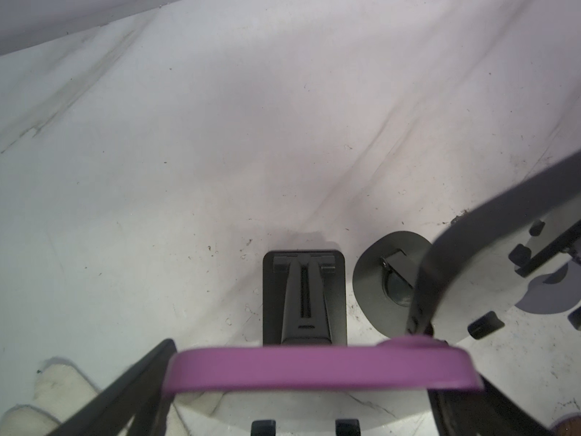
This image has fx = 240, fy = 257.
[request] How far from the purple-cased phone @ 320,368 is pixel 221,109 in millimetres? Answer in JSON.
[reply] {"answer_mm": 226}
[request] Could you estimate how much farther pixel 221,109 is from the camera than the phone stand @ 304,294 in millimetres? Answer in JSON.
[reply] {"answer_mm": 71}
[request] Please tell me whether the purple-cased phone @ 320,368 or pixel 532,328 is farther from the camera. Answer in JSON.
[reply] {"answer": "pixel 532,328"}
[request] Tell me the distance from the camera to pixel 567,281. In millimetres, please. Answer in JSON.
[reply] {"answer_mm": 202}
[request] camera to pixel 559,24 distance pls
In millimetres, please. Answer in JSON.
[reply] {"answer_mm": 217}
[request] How far away from the viewer does pixel 70,39 sit in millimetres? Answer in JSON.
[reply] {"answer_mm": 239}
[request] Looking at this photo, what's the depth of pixel 111,314 in millimetres? Answer in JSON.
[reply] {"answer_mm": 220}
[request] How far is pixel 358,248 from where the picture was taken in millimetres? Answer in JSON.
[reply] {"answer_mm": 213}
